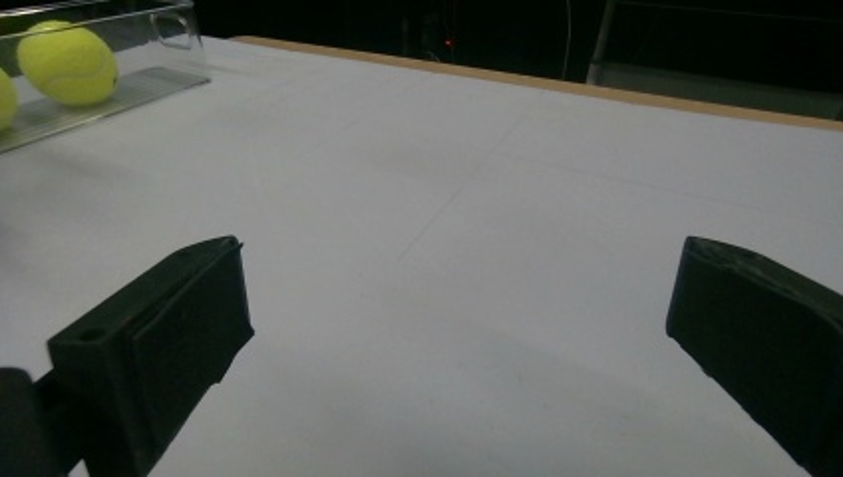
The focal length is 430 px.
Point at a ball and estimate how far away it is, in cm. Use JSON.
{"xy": [66, 62], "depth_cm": 33.2}
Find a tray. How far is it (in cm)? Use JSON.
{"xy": [128, 92], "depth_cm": 37.7}
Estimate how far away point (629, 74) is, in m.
1.41
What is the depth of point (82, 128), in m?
0.35
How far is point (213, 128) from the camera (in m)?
0.35
